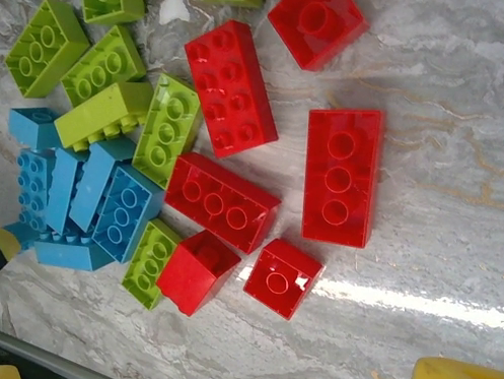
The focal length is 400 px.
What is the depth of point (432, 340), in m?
0.207
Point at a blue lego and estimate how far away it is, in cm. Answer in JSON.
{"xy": [135, 199], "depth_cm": 26.6}
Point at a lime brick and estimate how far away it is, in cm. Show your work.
Location: (52, 44)
Endpoints: (24, 31), (68, 68)
Size in pixels = √((68 - 24)² + (68 - 31)²) = 57 px
Actual size ≈ 3.8 cm
Distance from the camera = focal length × actual size / size in pixels = 400 × 3.8 / 57 = 26.7 cm
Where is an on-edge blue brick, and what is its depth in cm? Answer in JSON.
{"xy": [70, 161], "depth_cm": 26.6}
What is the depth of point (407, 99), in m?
0.183
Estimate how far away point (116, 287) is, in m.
0.325
